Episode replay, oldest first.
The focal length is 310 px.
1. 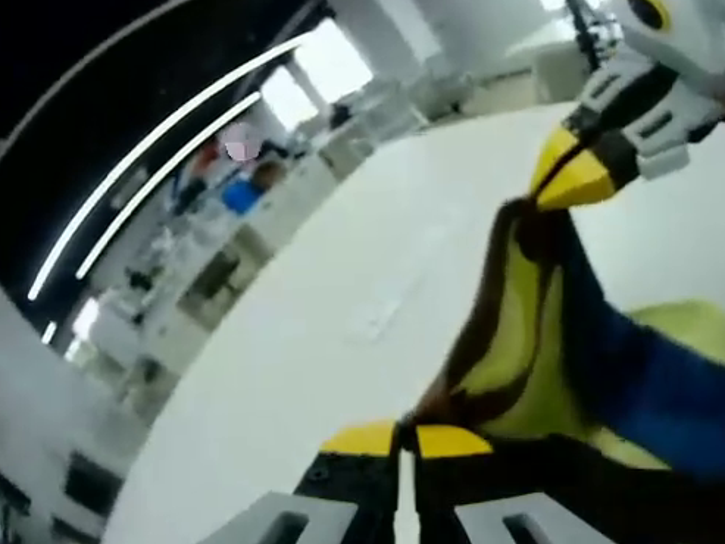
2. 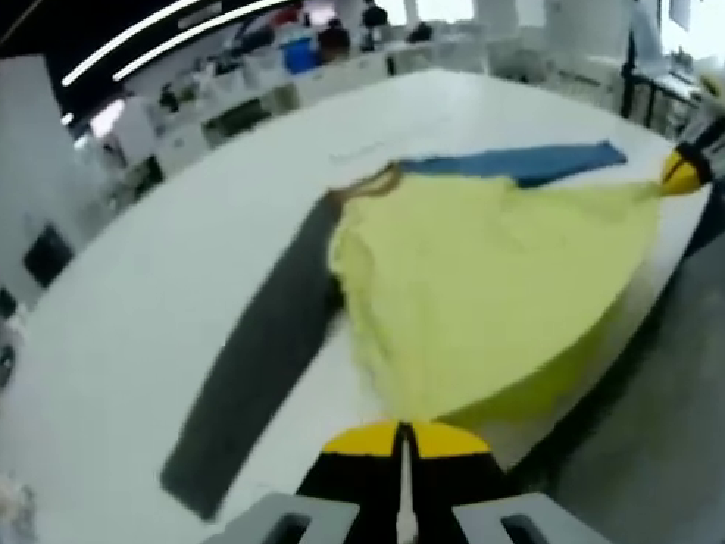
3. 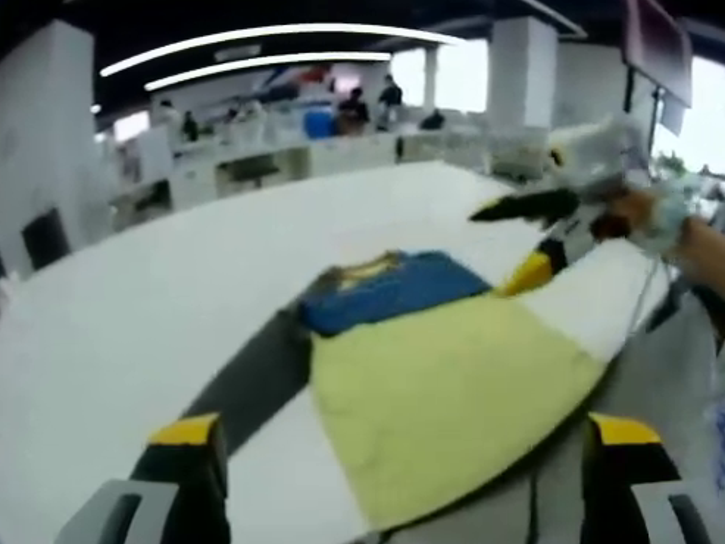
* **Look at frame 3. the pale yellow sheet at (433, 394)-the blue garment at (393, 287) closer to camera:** The pale yellow sheet.
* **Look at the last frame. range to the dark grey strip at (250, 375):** 379 millimetres.
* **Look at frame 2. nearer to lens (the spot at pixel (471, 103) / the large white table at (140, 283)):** The large white table at (140, 283).
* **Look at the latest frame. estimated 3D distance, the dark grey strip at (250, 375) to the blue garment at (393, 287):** 272 millimetres.
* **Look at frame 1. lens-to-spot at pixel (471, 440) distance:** 84 millimetres.
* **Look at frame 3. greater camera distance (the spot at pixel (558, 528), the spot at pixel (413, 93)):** The spot at pixel (413, 93).
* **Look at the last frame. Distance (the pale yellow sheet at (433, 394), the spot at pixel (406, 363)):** 59 millimetres.
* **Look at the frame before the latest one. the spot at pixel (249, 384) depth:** 296 millimetres.
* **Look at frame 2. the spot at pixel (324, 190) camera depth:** 534 millimetres.
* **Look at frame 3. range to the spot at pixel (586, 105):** 3437 millimetres.
